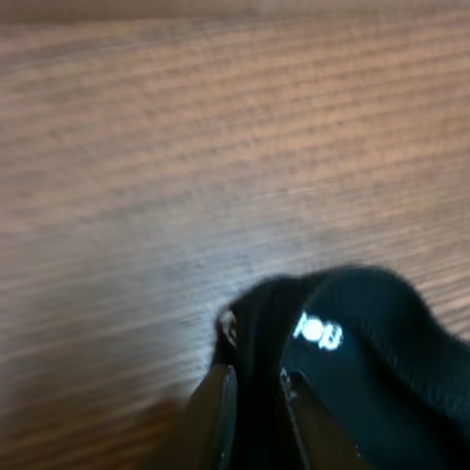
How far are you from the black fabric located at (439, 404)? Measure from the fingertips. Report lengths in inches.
3.0in.
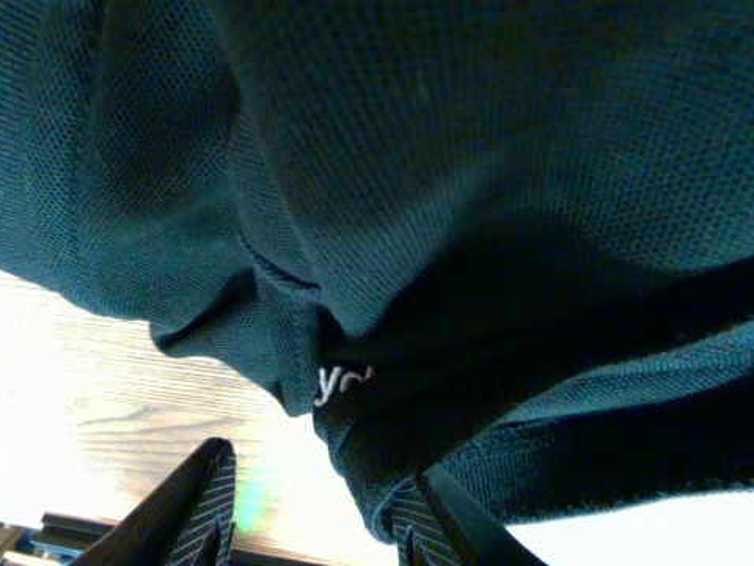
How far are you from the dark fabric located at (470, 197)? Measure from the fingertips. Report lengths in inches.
2.2in.
